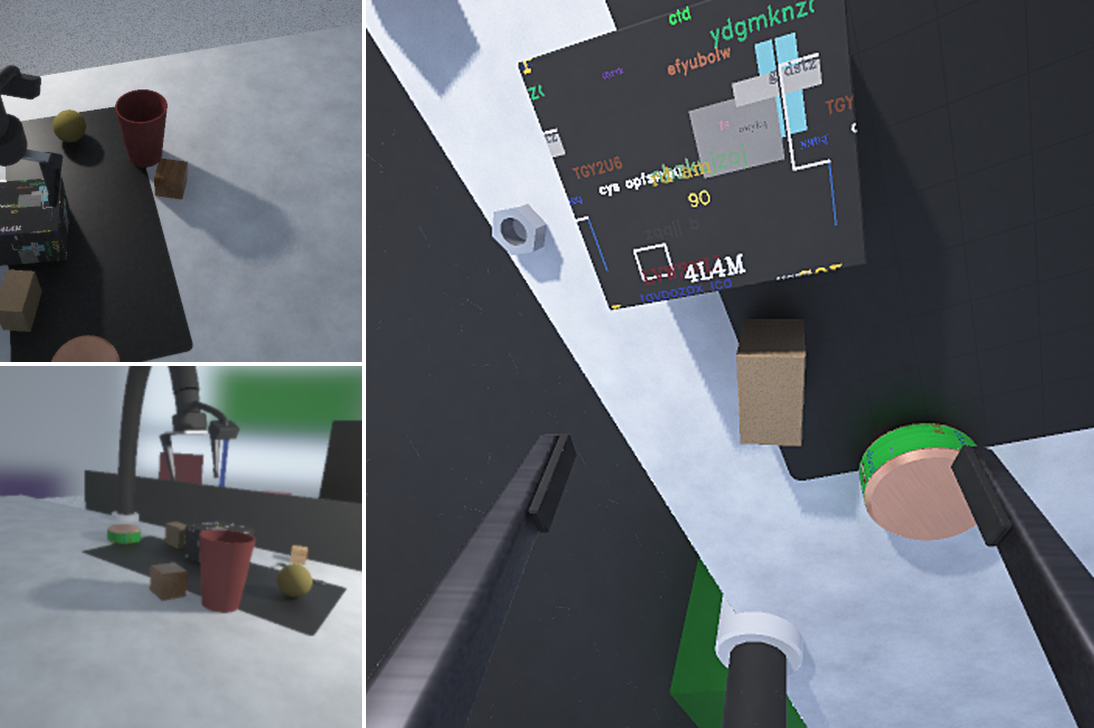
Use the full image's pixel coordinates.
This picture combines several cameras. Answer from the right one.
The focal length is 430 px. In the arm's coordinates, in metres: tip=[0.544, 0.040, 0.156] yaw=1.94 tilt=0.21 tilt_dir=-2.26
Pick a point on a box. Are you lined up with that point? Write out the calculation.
Box: at (770, 381)
Where the gripper would land: (779, 270)
Offset right in the picture ≈ 0.001 m
Offset up in the picture ≈ -0.048 m
Picture right, in the arm's axes = (cos(yaw), sin(yaw)) = (cos(1.94), sin(1.94)) = (-0.361, 0.933)
Picture up, in the arm's axes = (-sin(yaw), cos(yaw)) = (-0.933, -0.361)
Move = offset right × picture right + offset up × picture up = 0.001 × (-0.361, 0.933) + (-0.048) × (-0.933, -0.361) = (0.044, 0.018) m
Target = tip + move = (0.544, 0.040) + (0.044, 0.018) = (0.588, 0.058) m
Length of the move = √(0.044² + 0.018²) = 0.048 m
Lined up (within 0.02 m)? 0.048 ≥ 0.02, so no
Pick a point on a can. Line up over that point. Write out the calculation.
Can: at (915, 483)
Where the gripper would land: (779, 270)
Offset right in the picture ≈ 0.101 m
Offset up in the picture ≈ -0.126 m
Picture right, in the arm's axes = (cos(yaw), sin(yaw)) = (cos(1.94), sin(1.94)) = (-0.361, 0.933)
Picture up, in the arm's axes = (-sin(yaw), cos(yaw)) = (-0.933, -0.361)
Move = offset right × picture right + offset up × picture up = 0.101 × (-0.361, 0.933) + (-0.126) × (-0.933, -0.361) = (0.081, 0.140) m
Target = tip + move = (0.544, 0.040) + (0.081, 0.140) = (0.625, 0.180) m
Length of the move = √(0.081² + 0.140²) = 0.162 m
Lined up before moving (within 0.02 m)? 0.162 ≥ 0.02, so no
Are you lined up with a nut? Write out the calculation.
Nut: at (510, 234)
Where the gripper would land: (779, 270)
Offset right in the picture ≈ -0.165 m
Offset up in the picture ≈ 0.014 m
Picture right, in the arm's axes = (cos(yaw), sin(yaw)) = (cos(1.94), sin(1.94)) = (-0.361, 0.933)
Picture up, in the arm's axes = (-sin(yaw), cos(yaw)) = (-0.933, -0.361)
Move = offset right × picture right + offset up × picture up = -0.165 × (-0.361, 0.933) + 0.014 × (-0.933, -0.361) = (0.047, -0.159) m
Target = tip + move = (0.544, 0.040) + (0.047, -0.159) = (0.591, -0.119) m
Length of the move = √(0.047² + (-0.159)²) = 0.166 m
Lined up (within 0.02 m)? 0.166 ≥ 0.02, so no
